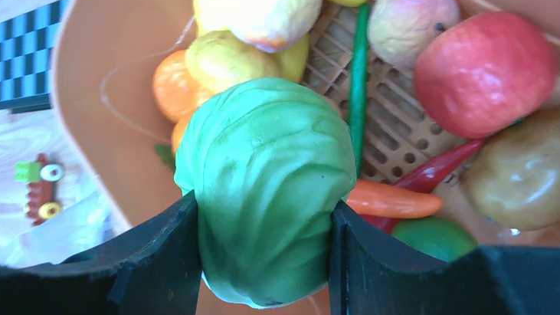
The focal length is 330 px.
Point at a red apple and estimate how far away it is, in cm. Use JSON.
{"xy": [484, 72], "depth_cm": 18.7}
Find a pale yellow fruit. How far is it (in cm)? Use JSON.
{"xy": [224, 62], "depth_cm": 25.2}
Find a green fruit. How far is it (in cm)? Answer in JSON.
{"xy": [432, 234], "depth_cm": 22.2}
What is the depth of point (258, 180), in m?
0.11
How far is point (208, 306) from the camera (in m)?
0.20
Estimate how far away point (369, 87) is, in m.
0.29
